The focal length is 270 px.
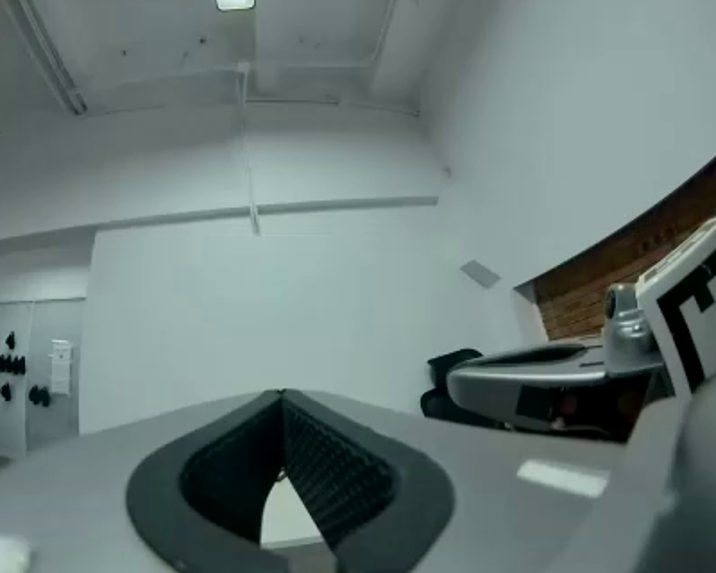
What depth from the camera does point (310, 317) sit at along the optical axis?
1402 millimetres

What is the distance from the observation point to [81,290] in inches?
99.25

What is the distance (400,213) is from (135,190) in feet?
5.804

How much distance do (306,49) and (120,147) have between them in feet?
5.437

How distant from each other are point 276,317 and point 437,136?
1.886 m

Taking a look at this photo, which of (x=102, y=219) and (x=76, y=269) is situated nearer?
(x=102, y=219)

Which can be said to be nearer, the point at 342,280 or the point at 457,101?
the point at 342,280

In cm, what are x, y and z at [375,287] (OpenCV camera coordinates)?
(9.8, 0.6, 156.8)

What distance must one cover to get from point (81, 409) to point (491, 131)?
289.0 centimetres

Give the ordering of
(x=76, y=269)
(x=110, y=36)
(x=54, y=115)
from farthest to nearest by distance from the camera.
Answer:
(x=76, y=269), (x=54, y=115), (x=110, y=36)

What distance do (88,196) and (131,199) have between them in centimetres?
36.6

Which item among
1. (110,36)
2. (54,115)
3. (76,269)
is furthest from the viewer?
(76,269)

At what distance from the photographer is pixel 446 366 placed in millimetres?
1448

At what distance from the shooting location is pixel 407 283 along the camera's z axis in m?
1.640

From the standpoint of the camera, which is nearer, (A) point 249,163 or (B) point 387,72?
(A) point 249,163

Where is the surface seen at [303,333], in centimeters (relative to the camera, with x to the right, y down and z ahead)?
(-27.2, 24.7, 136.2)

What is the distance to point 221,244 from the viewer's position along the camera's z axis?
137.8cm

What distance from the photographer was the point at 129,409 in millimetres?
968

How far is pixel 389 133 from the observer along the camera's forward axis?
2000 mm

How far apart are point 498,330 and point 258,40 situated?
8.393 ft

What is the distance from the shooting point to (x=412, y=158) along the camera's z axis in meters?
1.969

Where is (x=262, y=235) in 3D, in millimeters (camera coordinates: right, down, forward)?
(-547, -296, 1471)

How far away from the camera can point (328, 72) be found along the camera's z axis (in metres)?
1.928
